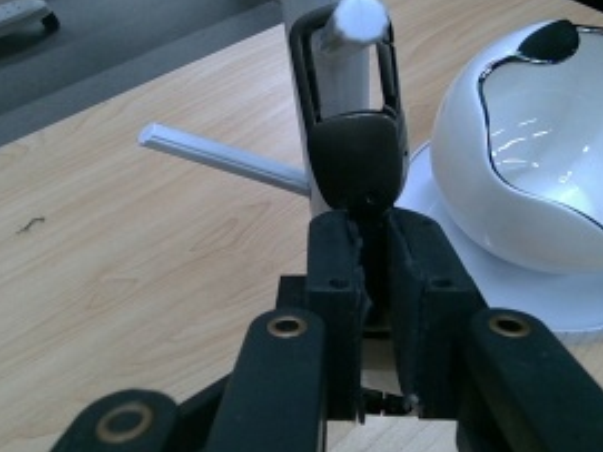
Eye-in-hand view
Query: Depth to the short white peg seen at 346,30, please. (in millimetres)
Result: about 79 millimetres
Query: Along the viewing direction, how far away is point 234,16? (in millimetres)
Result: about 1652 millimetres
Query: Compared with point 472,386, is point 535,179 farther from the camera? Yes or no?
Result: yes
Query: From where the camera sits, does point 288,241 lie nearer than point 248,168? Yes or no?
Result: no
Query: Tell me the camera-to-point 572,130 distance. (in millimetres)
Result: about 284 millimetres
